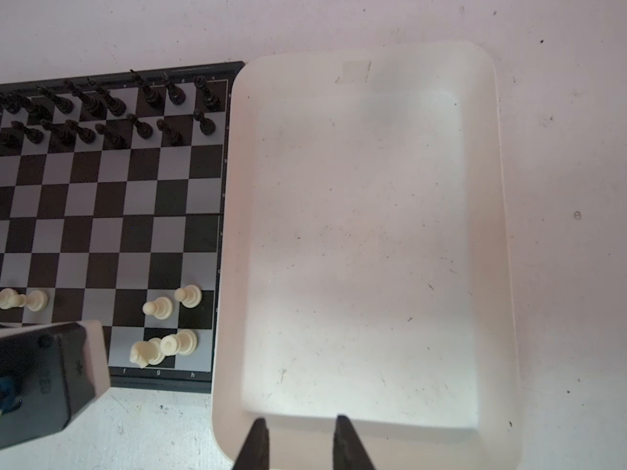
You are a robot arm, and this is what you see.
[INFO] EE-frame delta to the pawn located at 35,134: 22.9 centimeters to the left, 4.5 centimeters up, 24.0 centimeters forward
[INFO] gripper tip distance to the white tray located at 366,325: 15.4 centimeters
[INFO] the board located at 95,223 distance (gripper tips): 25.1 centimeters
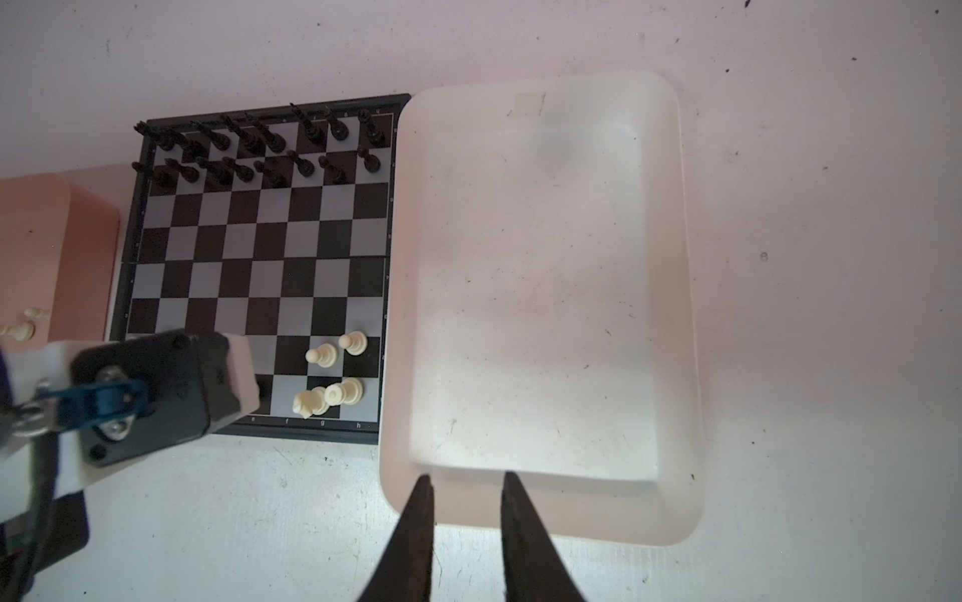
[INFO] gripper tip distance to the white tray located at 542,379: 15.5 centimeters
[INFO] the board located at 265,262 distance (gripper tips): 24.3 centimeters
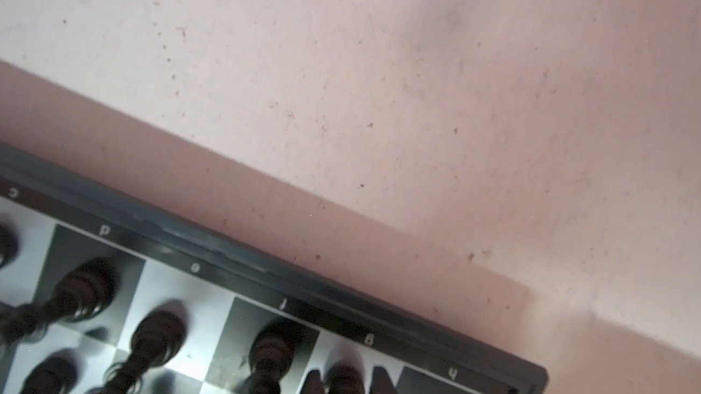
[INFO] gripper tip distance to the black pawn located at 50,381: 8.2 centimeters
